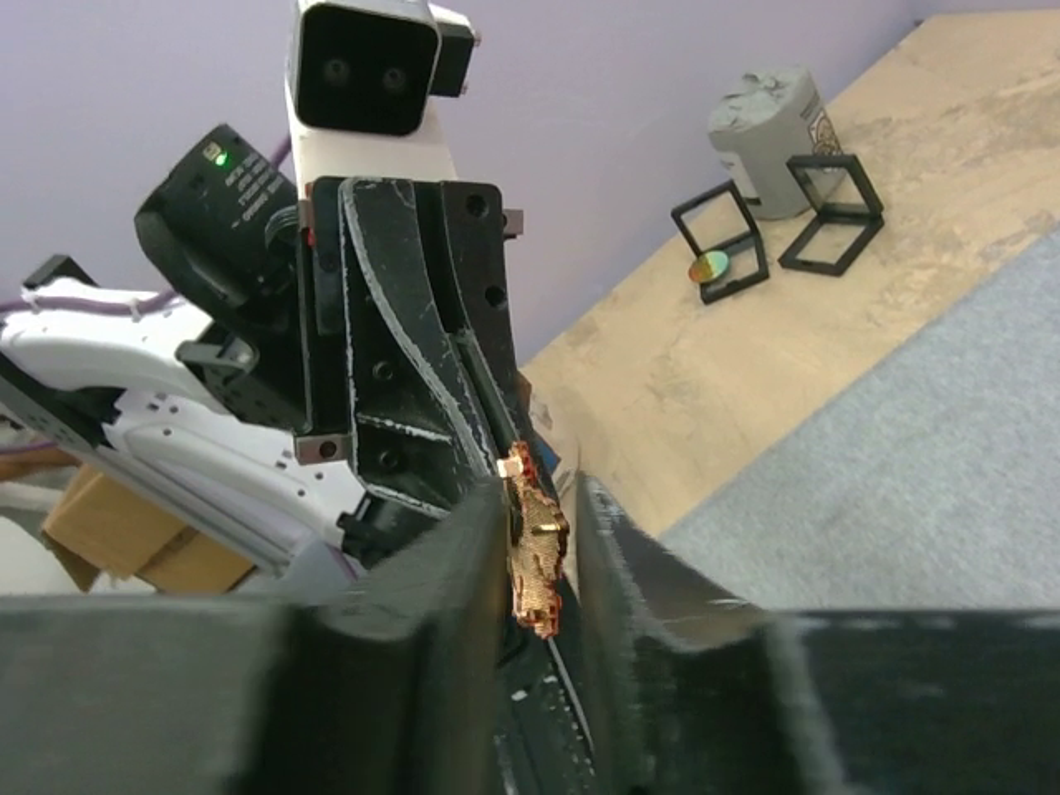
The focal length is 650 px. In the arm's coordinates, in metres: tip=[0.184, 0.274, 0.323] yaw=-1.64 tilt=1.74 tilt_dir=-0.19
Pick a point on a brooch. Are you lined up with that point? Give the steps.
Brooch: at (535, 555)
Spot straight below the gripper: (545, 494)
Offset right in the image ≈ -0.007 m
Offset up in the image ≈ -0.011 m
Image right, in the arm's axes = (cos(yaw), sin(yaw)) = (cos(-1.64), sin(-1.64)) = (-0.069, -0.998)
Image up, in the arm's axes = (-sin(yaw), cos(yaw)) = (0.998, -0.069)
Move = offset right * image right + offset up * image up = -0.007 * (-0.069, -0.998) + (-0.011) * (0.998, -0.069) = (-0.010, 0.008) m
Goal = tip + move = (0.184, 0.274) + (-0.010, 0.008) = (0.174, 0.282) m
Distance to move = sqrt((-0.010)^2 + 0.008^2) = 0.013 m
Lined up (within 0.02 m)? 0.013 < 0.02, so yes
